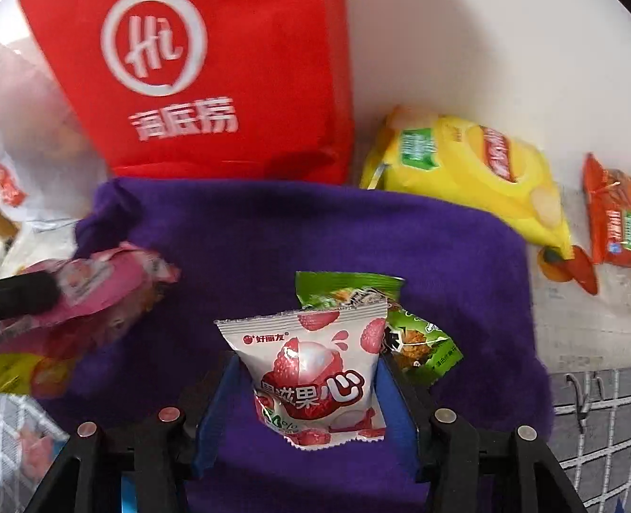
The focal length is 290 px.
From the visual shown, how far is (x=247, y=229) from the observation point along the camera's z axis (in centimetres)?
21.5

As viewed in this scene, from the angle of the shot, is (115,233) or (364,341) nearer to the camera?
(364,341)

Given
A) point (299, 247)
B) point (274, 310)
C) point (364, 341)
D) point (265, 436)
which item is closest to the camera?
point (364, 341)

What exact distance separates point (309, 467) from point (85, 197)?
0.34 meters

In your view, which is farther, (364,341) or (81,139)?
(81,139)

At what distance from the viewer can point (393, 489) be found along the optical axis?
11.3 cm

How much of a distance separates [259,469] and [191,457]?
0.306ft

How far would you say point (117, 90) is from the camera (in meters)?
0.16

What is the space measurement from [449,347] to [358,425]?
52 millimetres

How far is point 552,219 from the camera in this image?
0.590 ft

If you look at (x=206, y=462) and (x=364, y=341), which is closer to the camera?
(x=206, y=462)

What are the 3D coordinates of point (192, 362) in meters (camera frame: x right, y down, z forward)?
(-0.078, 0.066, 0.165)

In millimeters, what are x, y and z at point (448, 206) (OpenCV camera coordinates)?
(89, -35, 181)

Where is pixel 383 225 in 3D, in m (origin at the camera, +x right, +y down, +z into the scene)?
(0.046, -0.021, 0.195)

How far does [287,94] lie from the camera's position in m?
0.15

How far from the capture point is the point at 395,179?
195 mm

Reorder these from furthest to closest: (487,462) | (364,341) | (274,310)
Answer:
(274,310), (364,341), (487,462)

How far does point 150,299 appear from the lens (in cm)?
17.4

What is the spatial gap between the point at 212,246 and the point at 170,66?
0.14m

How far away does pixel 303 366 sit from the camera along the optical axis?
0.10 meters

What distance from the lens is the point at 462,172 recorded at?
19.0cm

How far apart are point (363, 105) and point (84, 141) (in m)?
0.29
